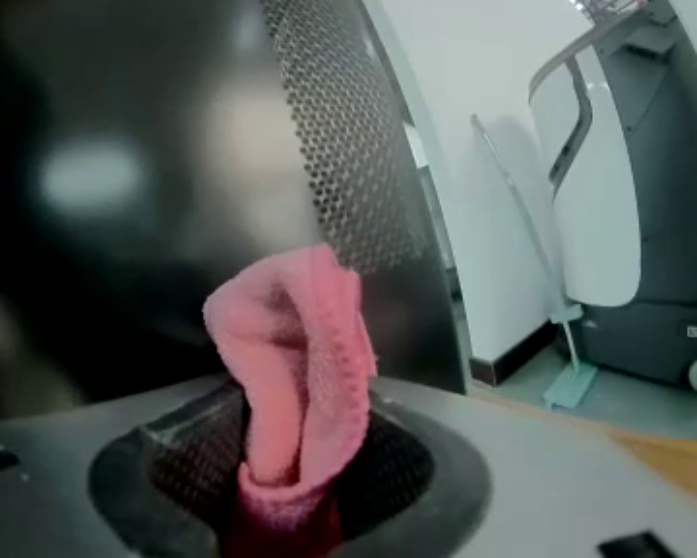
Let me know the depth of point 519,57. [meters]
About 1.265 m.
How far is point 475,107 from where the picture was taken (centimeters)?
About 107.1 cm.
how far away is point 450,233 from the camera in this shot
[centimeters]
About 109.1 cm.
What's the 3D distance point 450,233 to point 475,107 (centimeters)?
About 54.6 cm.
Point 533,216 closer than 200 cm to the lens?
Yep.
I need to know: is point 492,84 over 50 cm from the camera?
Yep.
